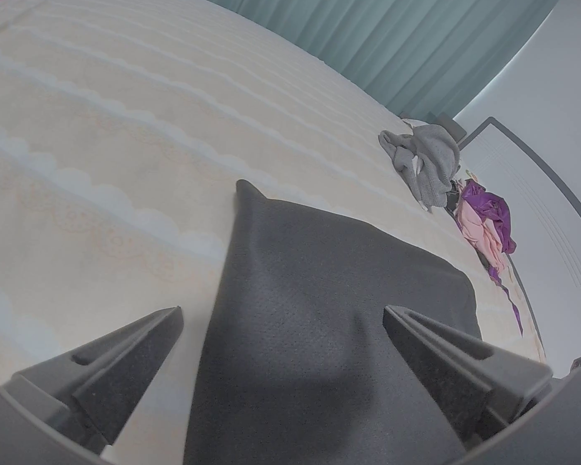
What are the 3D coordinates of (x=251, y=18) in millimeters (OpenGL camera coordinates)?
(-228, 1284, -914)

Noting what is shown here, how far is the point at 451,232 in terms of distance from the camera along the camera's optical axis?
39.7 cm

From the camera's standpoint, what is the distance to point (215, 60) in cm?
25.2

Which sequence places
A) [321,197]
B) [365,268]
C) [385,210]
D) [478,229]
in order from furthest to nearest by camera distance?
[478,229]
[385,210]
[321,197]
[365,268]

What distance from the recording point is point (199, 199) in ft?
0.422

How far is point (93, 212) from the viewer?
0.087 m

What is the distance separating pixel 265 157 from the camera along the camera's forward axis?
187mm

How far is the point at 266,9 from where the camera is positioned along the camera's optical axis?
86.8cm

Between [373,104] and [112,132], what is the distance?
3.286ft

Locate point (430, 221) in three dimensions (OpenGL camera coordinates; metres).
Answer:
(0.250, 0.015, -0.347)

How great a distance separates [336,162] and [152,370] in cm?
26.2

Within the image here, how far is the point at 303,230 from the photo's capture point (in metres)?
0.130

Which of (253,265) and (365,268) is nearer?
(253,265)

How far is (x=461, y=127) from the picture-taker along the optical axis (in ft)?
3.840

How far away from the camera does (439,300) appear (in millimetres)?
190

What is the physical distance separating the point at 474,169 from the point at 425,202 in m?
1.095

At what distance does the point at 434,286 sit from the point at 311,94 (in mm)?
400

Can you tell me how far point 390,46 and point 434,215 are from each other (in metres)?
1.308

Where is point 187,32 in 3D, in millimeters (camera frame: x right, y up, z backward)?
(-189, 362, -269)

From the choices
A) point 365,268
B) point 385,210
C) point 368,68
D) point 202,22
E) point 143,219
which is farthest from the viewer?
point 368,68

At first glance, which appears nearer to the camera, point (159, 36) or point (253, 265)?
point (253, 265)

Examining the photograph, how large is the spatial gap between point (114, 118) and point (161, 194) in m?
0.081

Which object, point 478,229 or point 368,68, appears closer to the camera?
point 478,229
